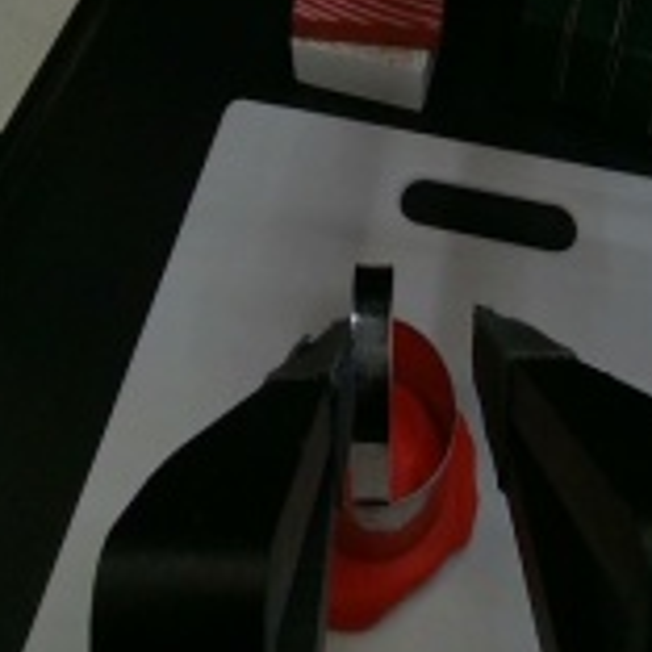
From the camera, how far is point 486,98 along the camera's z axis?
0.341m

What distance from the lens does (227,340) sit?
0.284 metres

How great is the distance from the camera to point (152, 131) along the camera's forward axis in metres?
0.341

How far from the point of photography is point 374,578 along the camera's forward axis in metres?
0.226

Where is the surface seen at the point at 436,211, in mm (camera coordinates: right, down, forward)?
(53, -41, 309)

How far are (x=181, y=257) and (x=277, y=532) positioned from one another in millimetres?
240

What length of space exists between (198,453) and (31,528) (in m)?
0.192

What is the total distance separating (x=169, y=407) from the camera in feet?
0.895

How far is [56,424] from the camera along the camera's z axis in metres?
0.273

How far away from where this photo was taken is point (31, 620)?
24.1cm

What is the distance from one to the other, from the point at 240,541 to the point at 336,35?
0.940ft

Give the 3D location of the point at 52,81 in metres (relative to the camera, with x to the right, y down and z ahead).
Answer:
(-0.147, -0.099, 0.359)

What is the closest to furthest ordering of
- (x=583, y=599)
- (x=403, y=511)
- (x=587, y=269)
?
1. (x=583, y=599)
2. (x=403, y=511)
3. (x=587, y=269)

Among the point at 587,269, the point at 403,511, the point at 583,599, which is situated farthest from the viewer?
the point at 587,269

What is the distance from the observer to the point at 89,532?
9.94 inches

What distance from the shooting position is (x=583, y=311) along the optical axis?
0.921 feet

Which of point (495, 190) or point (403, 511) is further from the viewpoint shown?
point (495, 190)

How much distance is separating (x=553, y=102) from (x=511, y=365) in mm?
259

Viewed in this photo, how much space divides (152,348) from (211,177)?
2.97 inches

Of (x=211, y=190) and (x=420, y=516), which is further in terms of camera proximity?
(x=211, y=190)

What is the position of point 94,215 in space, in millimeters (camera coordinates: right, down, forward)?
(-110, -40, 319)

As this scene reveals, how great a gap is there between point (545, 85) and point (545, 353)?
0.255 m

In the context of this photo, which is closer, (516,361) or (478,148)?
(516,361)
